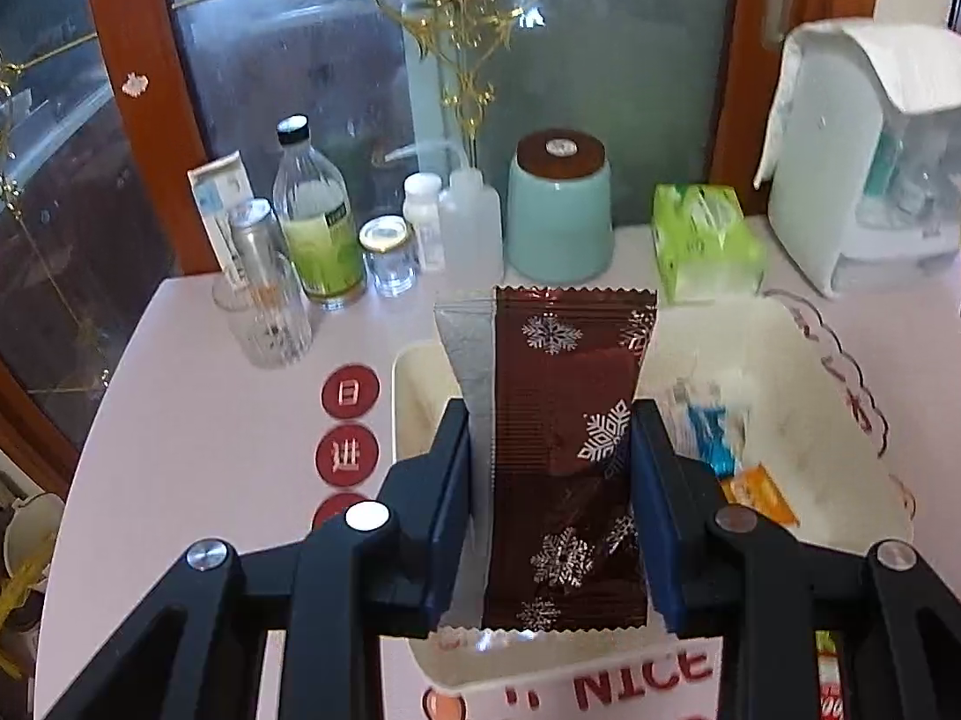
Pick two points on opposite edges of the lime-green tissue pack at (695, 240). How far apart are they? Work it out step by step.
Real size: about 10.5 cm
Endpoints: (654, 246), (754, 233)
Apparent size = sqrt((754 - 654)^2 + (246 - 233)^2) = 101 px
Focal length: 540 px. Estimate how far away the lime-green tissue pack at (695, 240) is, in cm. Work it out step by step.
Depth = focal length * real size / apparent size = 540 * 10.5 / 101 = 56.1 cm
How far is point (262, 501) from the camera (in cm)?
37.0
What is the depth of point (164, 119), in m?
0.46
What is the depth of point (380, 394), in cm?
45.8
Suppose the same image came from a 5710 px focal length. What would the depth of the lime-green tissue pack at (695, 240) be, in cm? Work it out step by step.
Depth = focal length * real size / apparent size = 5710 * 10.5 / 101 = 593.6 cm
